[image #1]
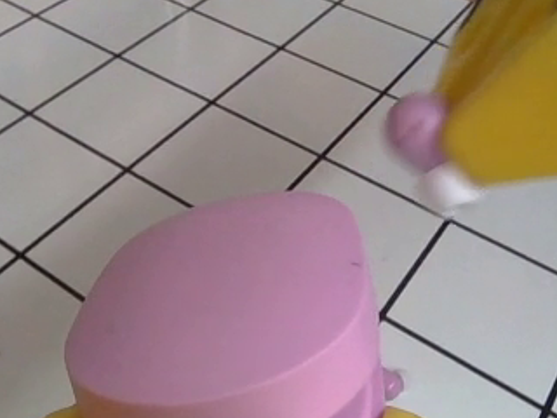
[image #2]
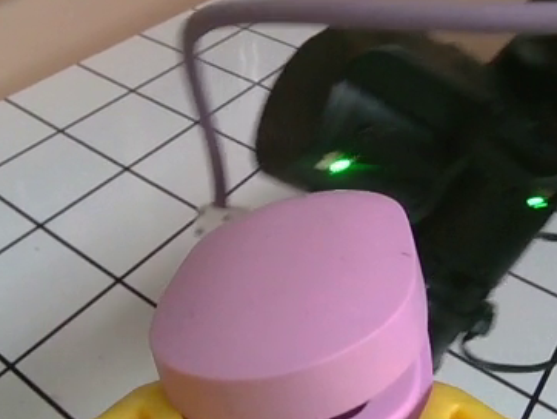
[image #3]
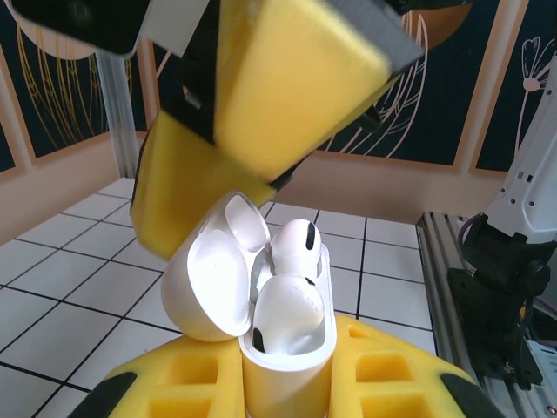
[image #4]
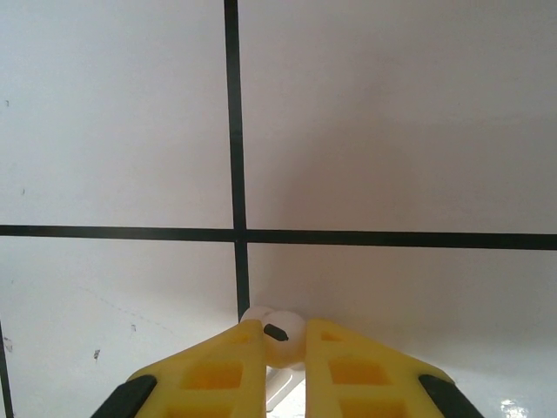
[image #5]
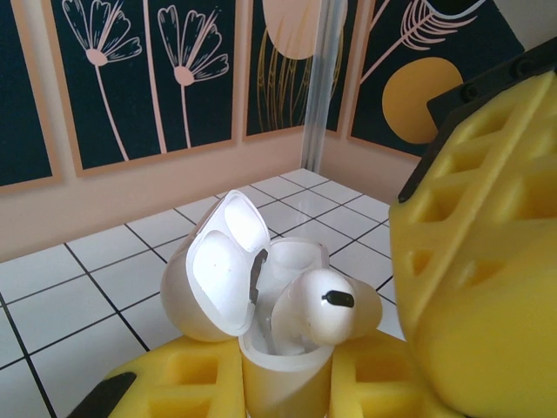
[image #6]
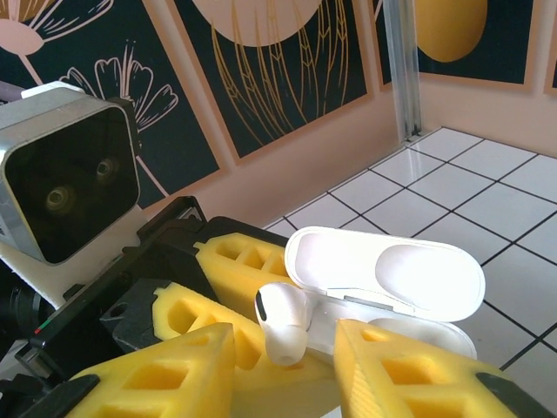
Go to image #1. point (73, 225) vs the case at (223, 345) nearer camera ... the case at (223, 345)
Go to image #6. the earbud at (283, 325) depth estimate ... 3.5 in
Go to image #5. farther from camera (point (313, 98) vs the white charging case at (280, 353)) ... point (313, 98)
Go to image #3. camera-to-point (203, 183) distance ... 4.9 in
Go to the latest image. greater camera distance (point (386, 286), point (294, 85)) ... point (294, 85)
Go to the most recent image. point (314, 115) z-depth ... 27.2 in
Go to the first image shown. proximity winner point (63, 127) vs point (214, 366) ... point (214, 366)
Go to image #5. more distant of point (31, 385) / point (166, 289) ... point (31, 385)
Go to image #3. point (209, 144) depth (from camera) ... 5.4 in
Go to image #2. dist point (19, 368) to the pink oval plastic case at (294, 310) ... 15.7 in
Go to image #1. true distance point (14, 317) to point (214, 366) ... 13.6 in
